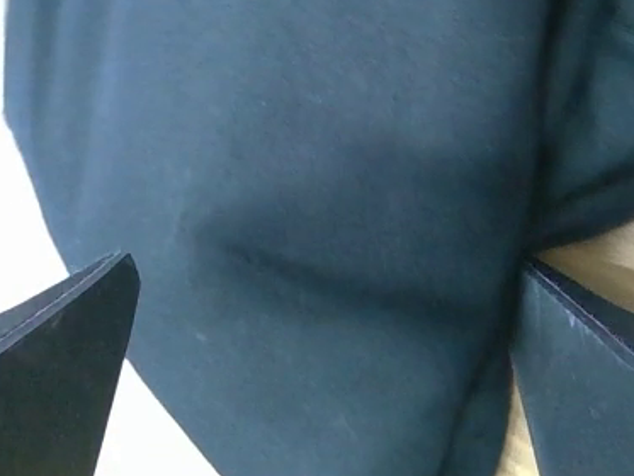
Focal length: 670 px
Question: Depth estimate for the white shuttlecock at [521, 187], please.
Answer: I can't find the white shuttlecock in this picture.

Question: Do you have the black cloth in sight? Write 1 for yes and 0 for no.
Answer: 1

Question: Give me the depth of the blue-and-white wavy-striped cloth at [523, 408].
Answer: I'd need a view that shows the blue-and-white wavy-striped cloth, and this one doesn't.

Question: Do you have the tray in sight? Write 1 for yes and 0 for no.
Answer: 0

